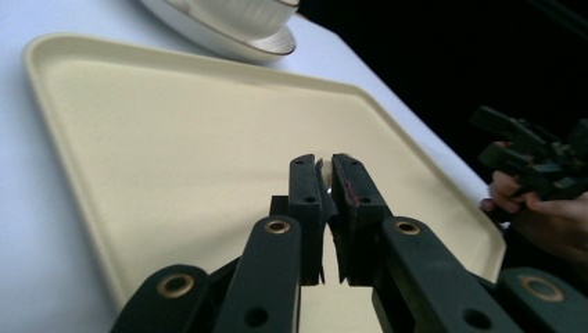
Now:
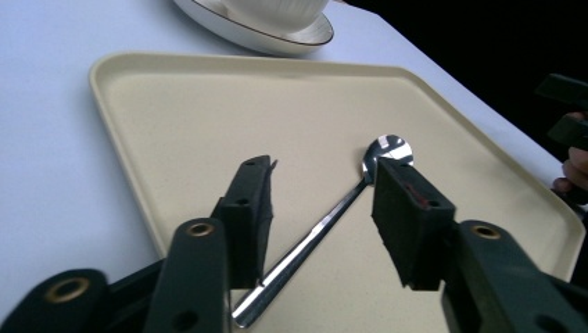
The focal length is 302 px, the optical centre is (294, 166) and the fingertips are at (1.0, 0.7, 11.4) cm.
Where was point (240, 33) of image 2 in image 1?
[202, 33]
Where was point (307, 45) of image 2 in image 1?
[269, 53]
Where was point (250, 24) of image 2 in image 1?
[213, 25]
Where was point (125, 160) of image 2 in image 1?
[64, 152]
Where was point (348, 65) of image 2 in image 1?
[308, 78]
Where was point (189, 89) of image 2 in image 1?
[142, 83]
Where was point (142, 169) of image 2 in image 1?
[83, 164]
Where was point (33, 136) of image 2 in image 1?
out of view
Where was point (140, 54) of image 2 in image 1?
[87, 39]
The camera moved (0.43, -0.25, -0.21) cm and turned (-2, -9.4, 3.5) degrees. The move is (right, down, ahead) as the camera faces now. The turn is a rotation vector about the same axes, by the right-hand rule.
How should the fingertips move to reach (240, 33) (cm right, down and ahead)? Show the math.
Same point in image 1: (202, 33)
Lens distortion: small
Corrected for the turn = (202, 33) rotated by (2, 9.4, -3.5) degrees = (245, 30)
Disparity in x = 245 - 240 = 5 px, too small to triangulate
Depth by eye: about 24.9 cm
Right of the camera = (x - centre x) * depth / focal length = (240 - 294) * 24.9 / 302 = -4.5 cm
Down from the camera = (y - centre y) * depth / focal length = (33 - 166) * 24.9 / 302 = -11.0 cm
Offset = (right, down, depth) - fingertips = (-4.5, -11.0, 24.9) - (1.0, 0.7, 11.4) = (-5.5, -11.7, 13.5) cm
Is that point where the fingertips would close? no
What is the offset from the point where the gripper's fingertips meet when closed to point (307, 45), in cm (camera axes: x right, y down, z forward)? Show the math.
Same point in image 1: (269, 53)
Lens distortion: small
Corrected for the turn = (269, 53) rotated by (2, 9.4, -3.5) degrees = (311, 41)
Disparity in x = 311 - 307 = 4 px, too small to triangulate
Depth by eye: about 27.2 cm
Right of the camera = (x - centre x) * depth / focal length = (307 - 294) * 27.2 / 302 = 1.2 cm
Down from the camera = (y - centre y) * depth / focal length = (45 - 166) * 27.2 / 302 = -10.9 cm
Offset = (right, down, depth) - fingertips = (1.2, -10.9, 27.2) - (1.0, 0.7, 11.4) = (0.2, -11.6, 15.8) cm
Is that point where the fingertips would close? no
